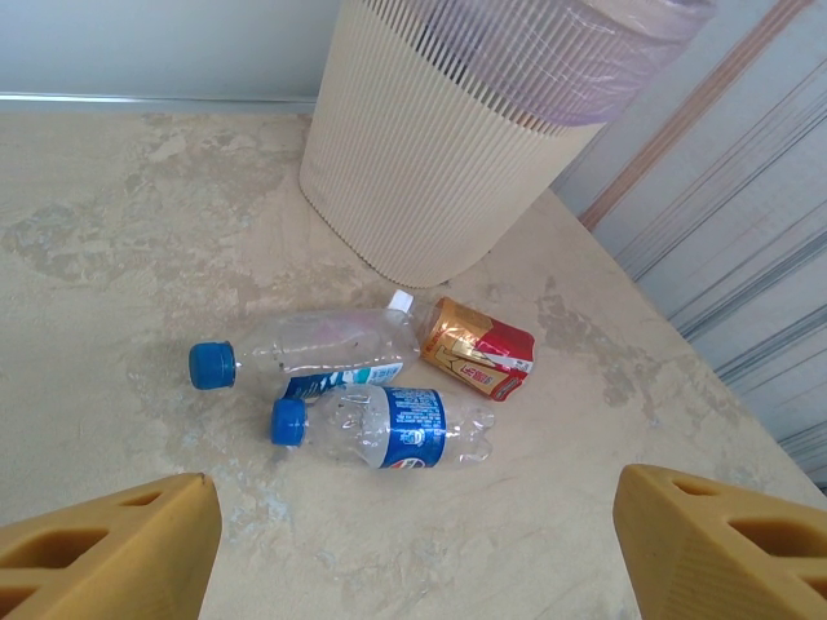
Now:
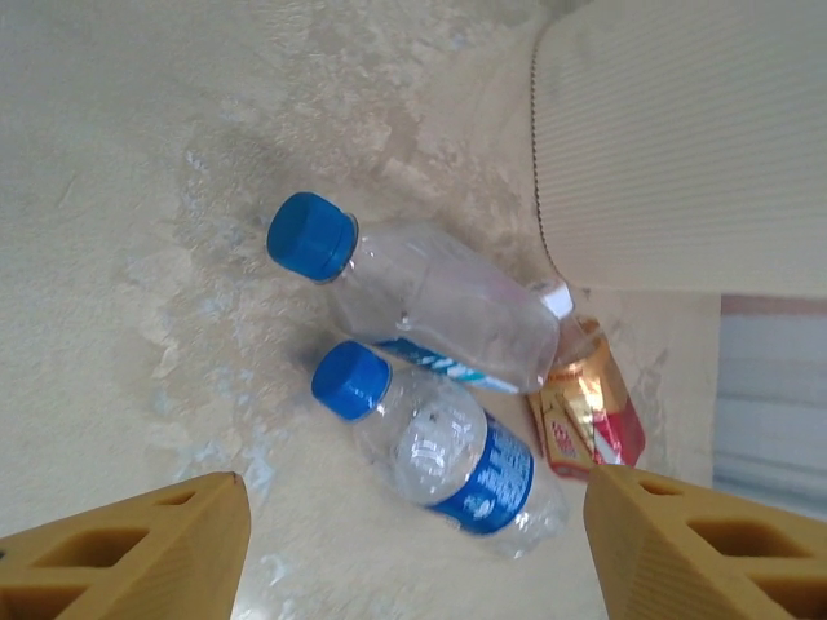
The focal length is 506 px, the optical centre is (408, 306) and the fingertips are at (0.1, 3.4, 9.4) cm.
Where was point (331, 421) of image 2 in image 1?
[306, 457]
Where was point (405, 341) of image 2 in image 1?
[296, 379]
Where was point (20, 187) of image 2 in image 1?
[57, 441]
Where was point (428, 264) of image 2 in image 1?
[278, 334]
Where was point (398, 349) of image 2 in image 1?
[302, 387]
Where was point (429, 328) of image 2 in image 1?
[306, 366]
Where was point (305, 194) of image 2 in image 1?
[193, 347]
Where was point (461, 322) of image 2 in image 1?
[323, 350]
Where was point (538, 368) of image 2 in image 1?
[409, 344]
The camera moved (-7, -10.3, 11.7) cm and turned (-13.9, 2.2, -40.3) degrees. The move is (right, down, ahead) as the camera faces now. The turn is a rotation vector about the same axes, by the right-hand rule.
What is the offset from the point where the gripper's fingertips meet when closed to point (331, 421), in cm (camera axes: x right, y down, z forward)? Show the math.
Same point in image 1: (306, 457)
Lens distortion: small
With the camera's turn undone = (306, 457) rotated by (13.9, -2.2, 40.3) degrees = (258, 235)
Disparity in y = 235 − 421 = -186 px
Pixels from centre = 235 − 306 = -71 px
Depth = (focal length × move down − pixels from centre × move ahead) ÷ disparity = (506 × (-10.3) − (-71) × 11.7) ÷ (-186) = (-5211.8 − (-830.7)) ÷ (-186) = -4381.1 ÷ (-186) = 23.6 cm
Right of the camera = (x − centre x) × depth ÷ focal length = (331 − 408) × 23.6 ÷ 506 = -3.6 cm
Down from the camera = (y − centre y) × depth ÷ focal length = (421 − 306) × 23.6 ÷ 506 = 5.4 cm
From the fingertips = (right, down, depth) − fingertips = (-3.6, 5.4, 23.6) − (0.1, 3.4, 9.4) = (-3.7, 2.0, 14.2) cm
Between the fingers? no
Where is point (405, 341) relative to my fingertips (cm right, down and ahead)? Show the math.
Same point in image 1: (296, 379)
Lens distortion: small
With the camera's turn undone = (296, 379) rotated by (13.9, -2.2, 40.3) degrees = (296, 167)
Disparity in y = 167 − 341 = -174 px
Pixels from centre = 167 − 306 = -139 px
Depth = (focal length × move down − pixels from centre × move ahead) ÷ disparity = (506 × (-10.3) − (-139) × 11.7) ÷ (-174) = (-5211.8 − (-1626.3)) ÷ (-174) = -3585.5 ÷ (-174) = 20.6 cm
Right of the camera = (x − centre x) × depth ÷ focal length = (405 − 408) × 20.6 ÷ 506 = -0.1 cm
Down from the camera = (y − centre y) × depth ÷ focal length = (341 − 306) × 20.6 ÷ 506 = 1.4 cm
From the fingertips = (right, down, depth) − fingertips = (-0.1, 1.4, 20.6) − (0.1, 3.4, 9.4) = (-0.2, -2.0, 11.2) cm
Between the fingers? no
